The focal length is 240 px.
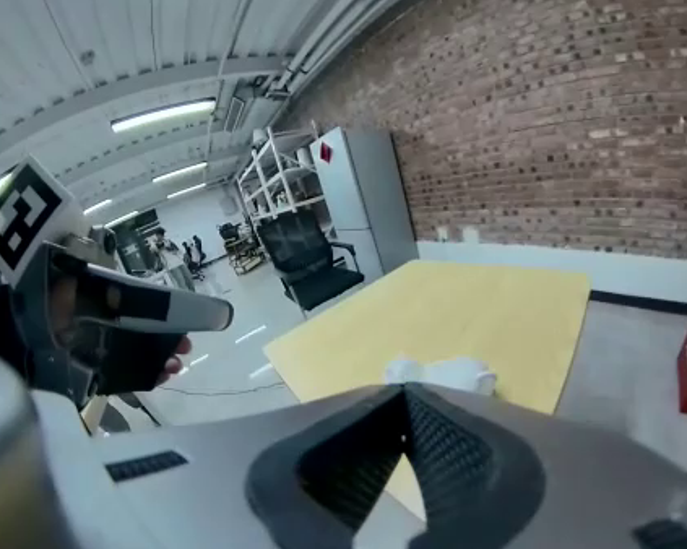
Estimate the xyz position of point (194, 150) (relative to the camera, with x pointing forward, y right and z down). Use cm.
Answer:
(424.0, -294.8, -226.9)

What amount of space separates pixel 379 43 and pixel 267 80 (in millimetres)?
1628

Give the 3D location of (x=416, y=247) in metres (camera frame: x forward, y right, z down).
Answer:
(2.276, 0.698, -0.259)

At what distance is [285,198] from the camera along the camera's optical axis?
126.26 inches

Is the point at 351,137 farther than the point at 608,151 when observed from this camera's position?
Yes

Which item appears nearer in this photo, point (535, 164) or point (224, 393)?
point (535, 164)

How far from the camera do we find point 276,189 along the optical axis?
3.716 meters

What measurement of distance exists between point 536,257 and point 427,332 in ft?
4.848

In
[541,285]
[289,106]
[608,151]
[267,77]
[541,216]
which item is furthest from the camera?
[289,106]

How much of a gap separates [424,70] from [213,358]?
3.027 metres

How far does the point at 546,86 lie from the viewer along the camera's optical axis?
837 mm

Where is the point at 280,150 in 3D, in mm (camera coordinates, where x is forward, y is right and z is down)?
(3056, -884, -1599)

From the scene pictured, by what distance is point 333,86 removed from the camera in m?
2.304

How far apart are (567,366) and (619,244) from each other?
4.648 ft

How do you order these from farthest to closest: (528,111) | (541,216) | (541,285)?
(541,216)
(528,111)
(541,285)

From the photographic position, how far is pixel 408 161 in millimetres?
1949

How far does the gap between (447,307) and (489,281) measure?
0.144 metres

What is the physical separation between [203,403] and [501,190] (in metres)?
2.610

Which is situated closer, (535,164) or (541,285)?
(541,285)

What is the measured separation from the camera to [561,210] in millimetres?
1080

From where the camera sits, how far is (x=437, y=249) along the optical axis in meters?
2.108

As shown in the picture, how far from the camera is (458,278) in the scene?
60.2 centimetres

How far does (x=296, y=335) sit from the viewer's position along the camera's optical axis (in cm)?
62.6
